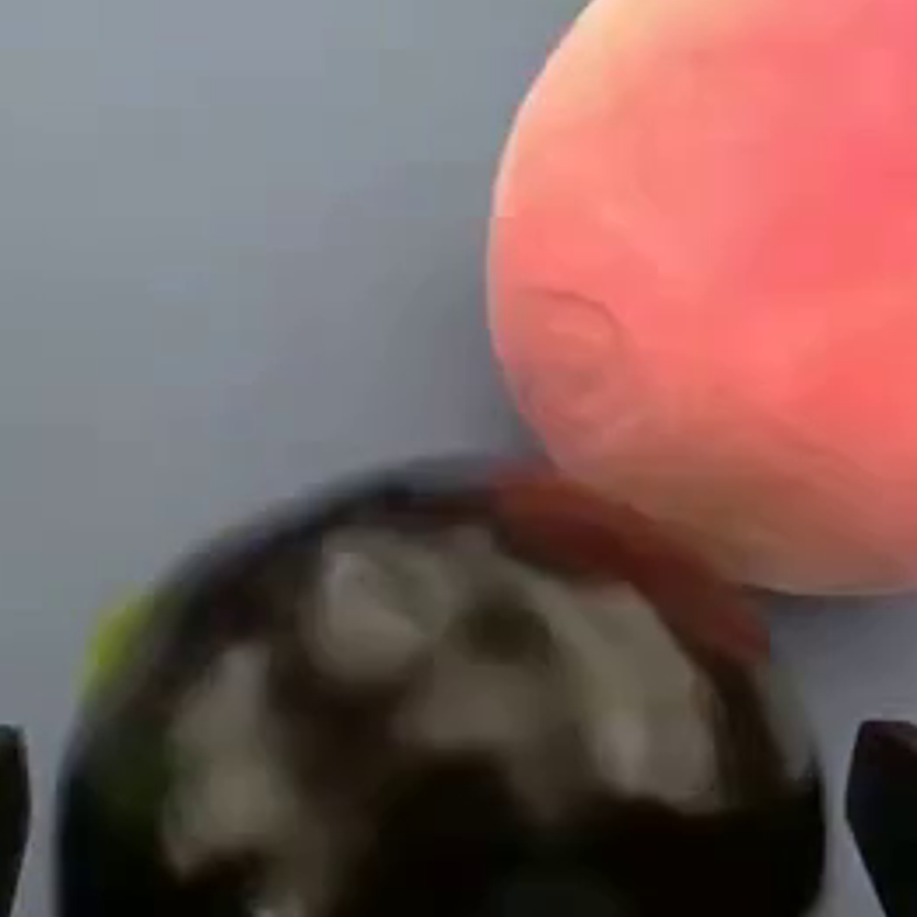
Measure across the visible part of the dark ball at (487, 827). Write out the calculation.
Physical size ≈ 6.4 cm
Edges: (57, 827), (824, 827)
Apparent size = 824 - 57 = 767 px
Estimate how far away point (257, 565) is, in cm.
9.1
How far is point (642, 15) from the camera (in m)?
0.10
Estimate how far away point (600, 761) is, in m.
0.08
